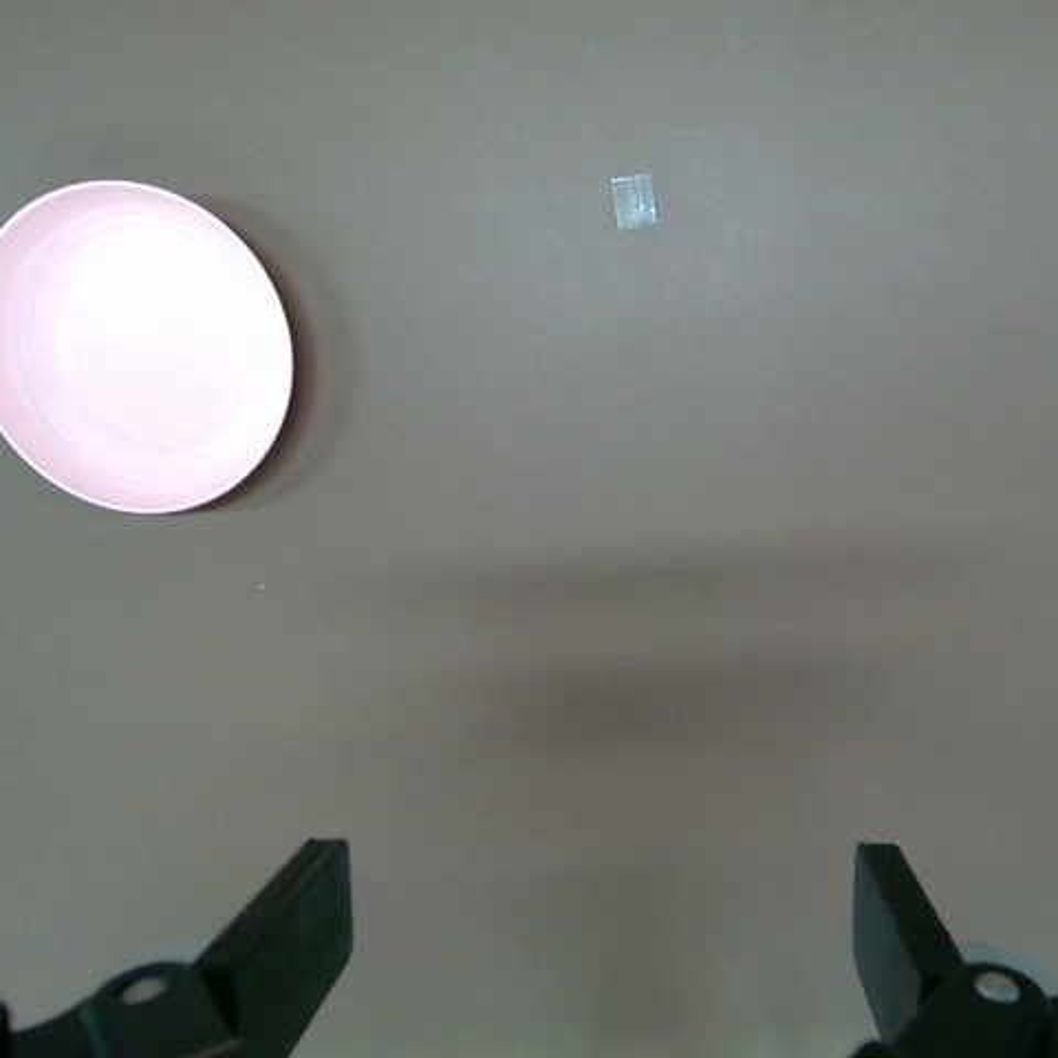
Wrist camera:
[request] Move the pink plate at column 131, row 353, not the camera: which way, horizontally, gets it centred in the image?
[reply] Right
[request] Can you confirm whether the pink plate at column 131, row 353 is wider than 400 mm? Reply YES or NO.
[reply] NO
